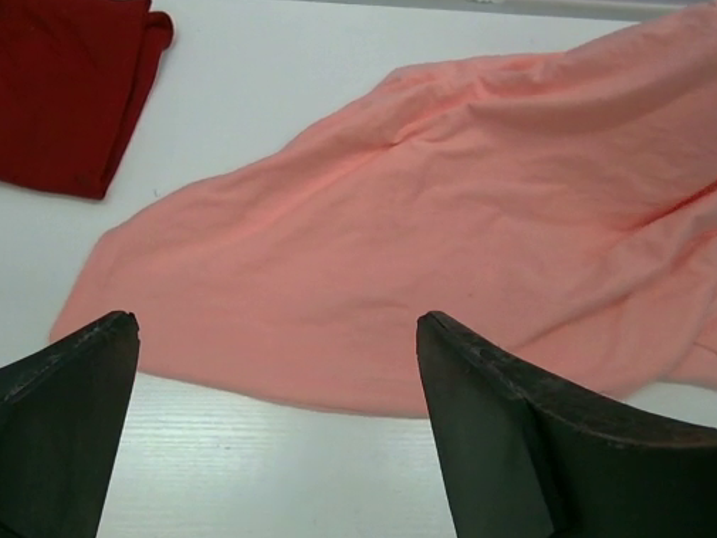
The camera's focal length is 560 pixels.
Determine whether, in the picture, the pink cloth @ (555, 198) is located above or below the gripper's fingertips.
The pink cloth @ (555, 198) appears above the gripper's fingertips in the picture.
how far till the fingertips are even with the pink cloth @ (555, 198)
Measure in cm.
About 28.0 cm.
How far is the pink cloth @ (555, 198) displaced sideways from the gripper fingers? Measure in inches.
Roughly 9.5 in right.
